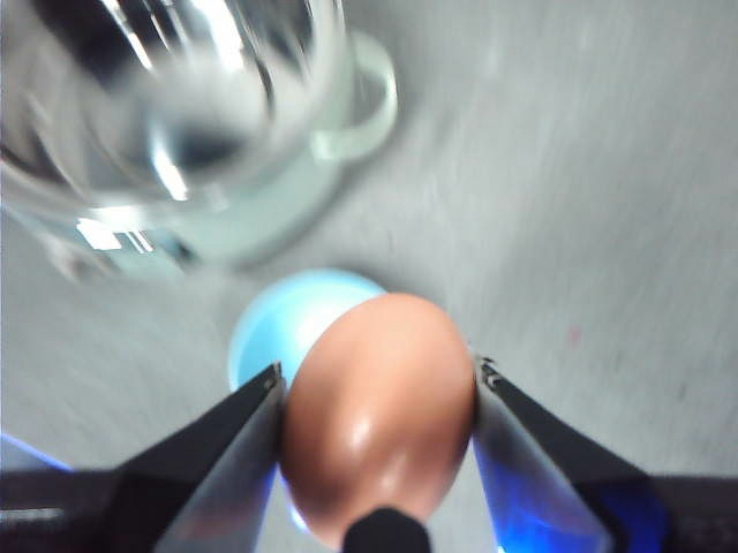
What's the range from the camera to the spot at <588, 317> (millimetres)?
404 mm
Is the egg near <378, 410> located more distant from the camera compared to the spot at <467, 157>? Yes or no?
No
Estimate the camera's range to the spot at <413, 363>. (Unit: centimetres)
11.1 cm
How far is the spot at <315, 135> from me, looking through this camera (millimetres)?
290 mm
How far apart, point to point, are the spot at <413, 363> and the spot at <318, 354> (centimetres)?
2.3 cm
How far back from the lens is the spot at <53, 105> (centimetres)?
36.1 cm
